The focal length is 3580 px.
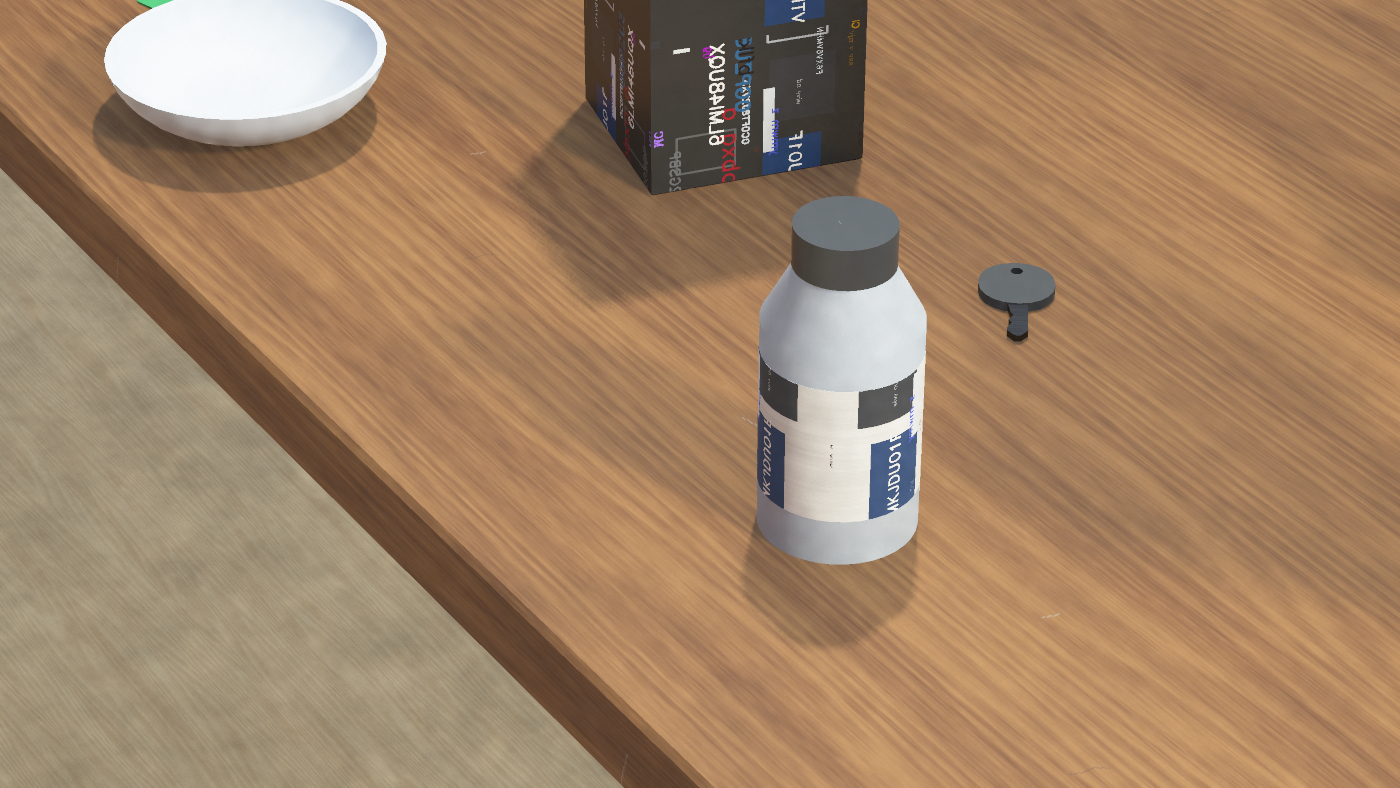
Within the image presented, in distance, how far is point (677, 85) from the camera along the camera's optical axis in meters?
1.19

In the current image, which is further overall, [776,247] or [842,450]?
[776,247]

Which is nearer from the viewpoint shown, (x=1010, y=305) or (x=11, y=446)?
(x=1010, y=305)

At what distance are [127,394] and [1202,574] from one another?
4.615 feet

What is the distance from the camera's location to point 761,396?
1.02 m

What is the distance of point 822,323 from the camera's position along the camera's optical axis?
993 mm

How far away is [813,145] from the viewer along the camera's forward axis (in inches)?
47.92

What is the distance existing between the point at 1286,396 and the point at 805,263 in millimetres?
193

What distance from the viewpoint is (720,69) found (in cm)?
118.8

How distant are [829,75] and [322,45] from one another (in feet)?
0.63

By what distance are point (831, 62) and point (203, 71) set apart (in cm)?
23.0

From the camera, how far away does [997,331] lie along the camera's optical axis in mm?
1136

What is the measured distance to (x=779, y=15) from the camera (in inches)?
46.66

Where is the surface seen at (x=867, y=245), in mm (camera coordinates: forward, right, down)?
(986, 46, -41)

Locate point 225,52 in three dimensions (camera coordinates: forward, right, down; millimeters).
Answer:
(1276, -169, -122)

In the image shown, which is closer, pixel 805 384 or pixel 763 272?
pixel 805 384

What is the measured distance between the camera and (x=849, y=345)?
3.256 feet
